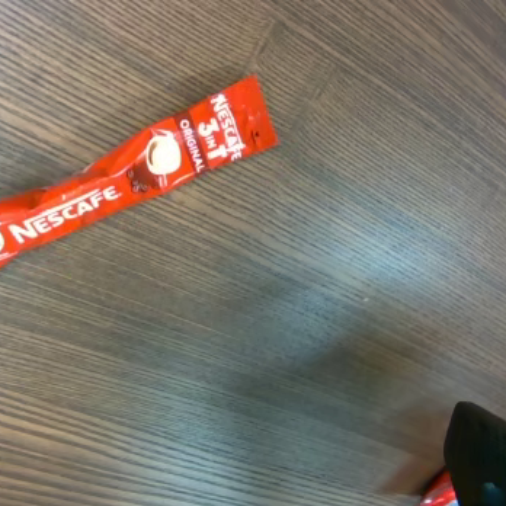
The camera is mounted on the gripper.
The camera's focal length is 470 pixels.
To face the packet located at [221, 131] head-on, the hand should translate 0.5 cm right and 3.3 cm up.
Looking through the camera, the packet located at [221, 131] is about 20.7 cm away.
